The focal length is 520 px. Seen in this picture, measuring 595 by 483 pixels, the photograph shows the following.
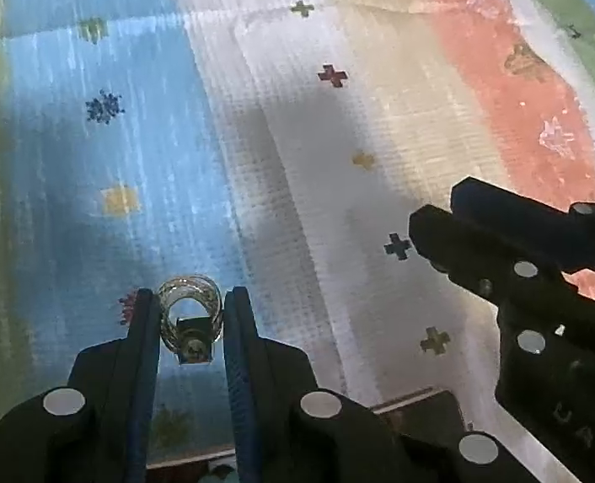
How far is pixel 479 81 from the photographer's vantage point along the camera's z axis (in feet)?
1.205

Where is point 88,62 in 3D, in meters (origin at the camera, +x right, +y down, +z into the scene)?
(-0.123, -0.107, 0.279)

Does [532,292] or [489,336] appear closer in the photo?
[532,292]

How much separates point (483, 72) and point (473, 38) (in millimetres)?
35

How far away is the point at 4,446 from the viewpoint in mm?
63

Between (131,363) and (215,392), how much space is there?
0.153 m

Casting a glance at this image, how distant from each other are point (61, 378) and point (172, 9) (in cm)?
24.0

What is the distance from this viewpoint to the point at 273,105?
0.988 feet

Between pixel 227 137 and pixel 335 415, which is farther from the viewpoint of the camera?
pixel 227 137

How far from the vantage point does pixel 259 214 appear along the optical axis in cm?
27.5

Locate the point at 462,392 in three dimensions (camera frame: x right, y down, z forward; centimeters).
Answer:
(9.1, 8.1, 26.2)

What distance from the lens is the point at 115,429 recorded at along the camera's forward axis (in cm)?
7.5

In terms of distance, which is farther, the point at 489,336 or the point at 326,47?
the point at 326,47

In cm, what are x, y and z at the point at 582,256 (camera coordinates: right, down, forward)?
(9.3, 0.7, 15.0)

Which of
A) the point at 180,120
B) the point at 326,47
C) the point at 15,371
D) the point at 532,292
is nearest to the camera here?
the point at 532,292

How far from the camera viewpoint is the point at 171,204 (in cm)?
26.3

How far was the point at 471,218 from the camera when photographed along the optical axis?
0.176 metres

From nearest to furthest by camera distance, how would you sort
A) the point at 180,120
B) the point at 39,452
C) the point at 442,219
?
the point at 39,452 → the point at 442,219 → the point at 180,120

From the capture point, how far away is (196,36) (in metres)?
0.306

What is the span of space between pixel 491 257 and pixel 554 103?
1.046 ft

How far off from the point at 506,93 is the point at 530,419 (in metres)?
0.333

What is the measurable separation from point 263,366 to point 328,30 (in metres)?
0.297

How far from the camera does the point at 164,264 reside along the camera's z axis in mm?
251
